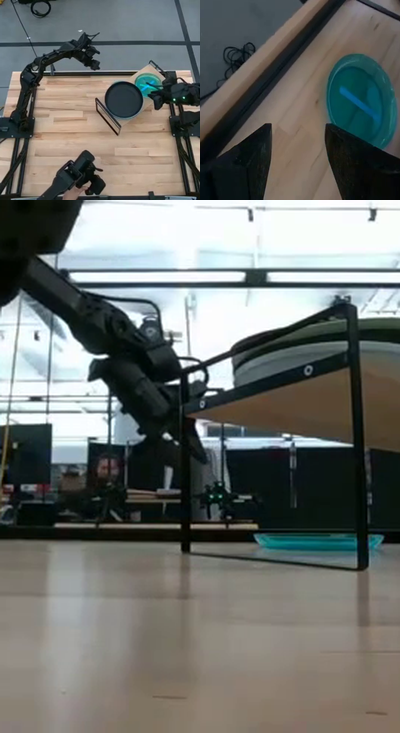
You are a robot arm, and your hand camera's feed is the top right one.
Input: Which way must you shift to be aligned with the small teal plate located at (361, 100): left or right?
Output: Right.
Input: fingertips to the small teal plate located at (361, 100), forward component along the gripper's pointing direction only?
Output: ~17.8 centimeters.
